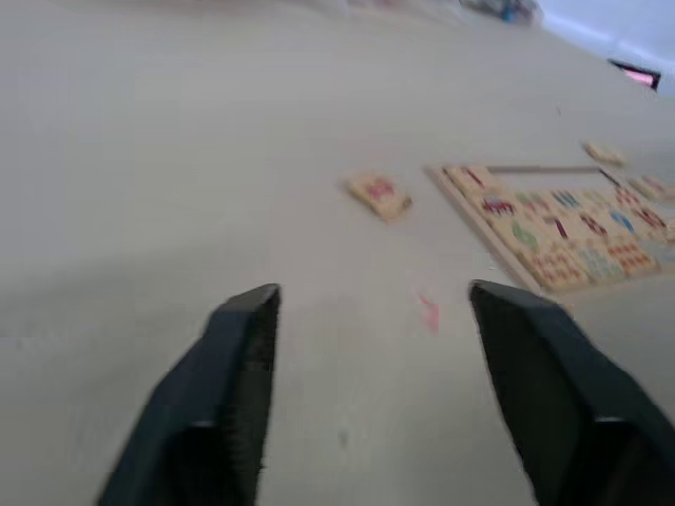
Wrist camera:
Judging by eye, the puzzle board at pixel (559, 228) is 27.4 cm from the camera.
The camera is separated from the spot at pixel (345, 405) by 15.1 cm.
The distance between the camera and the spot at pixel (369, 401) comes out to 15.5 cm.
